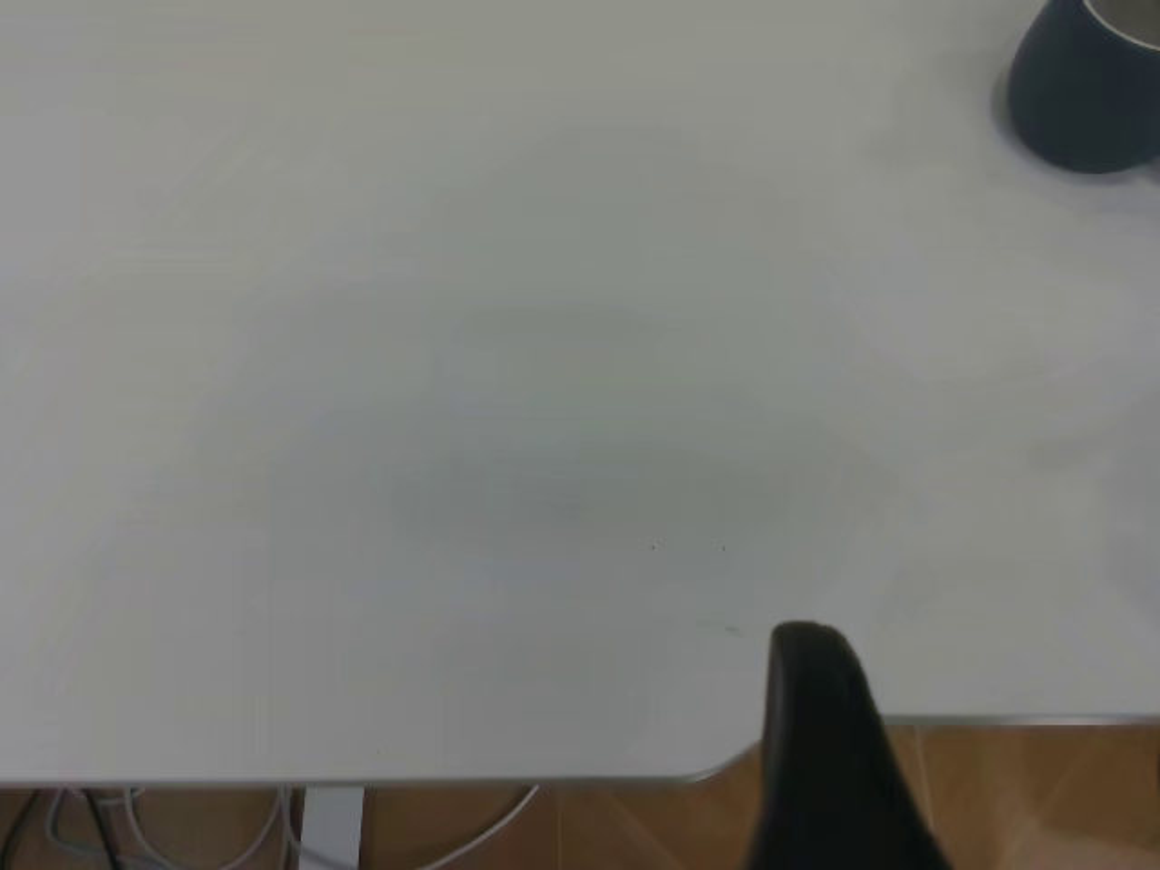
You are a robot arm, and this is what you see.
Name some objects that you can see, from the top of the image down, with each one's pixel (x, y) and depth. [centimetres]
- dark blue mug: [1084, 78], 52.1 cm
- black cable: [13, 836], 141.0 cm

